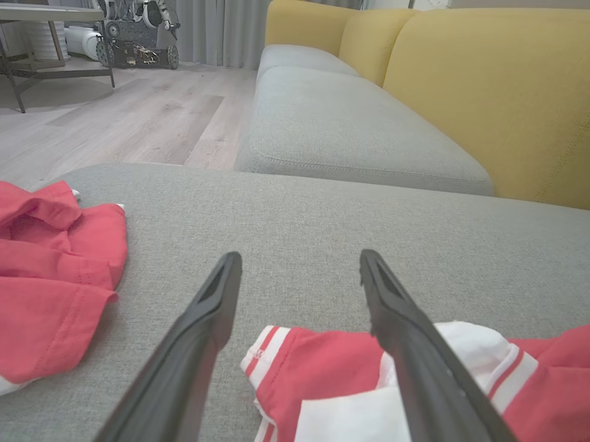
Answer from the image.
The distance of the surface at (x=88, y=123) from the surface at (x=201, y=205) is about 61.6 inches.
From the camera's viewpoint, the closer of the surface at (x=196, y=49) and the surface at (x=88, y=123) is the surface at (x=88, y=123).
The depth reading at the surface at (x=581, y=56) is 20.8 inches.
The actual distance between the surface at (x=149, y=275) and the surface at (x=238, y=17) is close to 145.8 inches.
